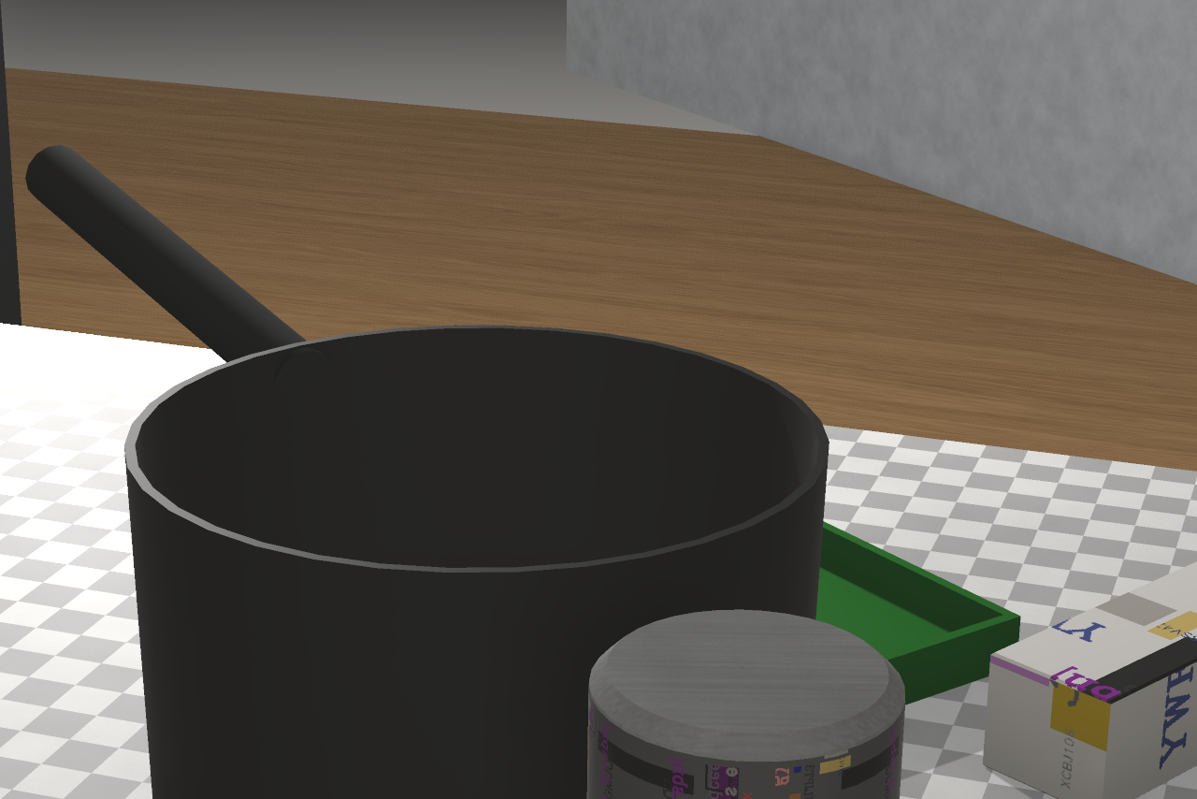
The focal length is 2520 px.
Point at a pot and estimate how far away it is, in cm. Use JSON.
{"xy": [429, 489], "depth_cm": 82.7}
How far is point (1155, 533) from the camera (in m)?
0.958
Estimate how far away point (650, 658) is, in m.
0.594
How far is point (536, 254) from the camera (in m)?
4.660
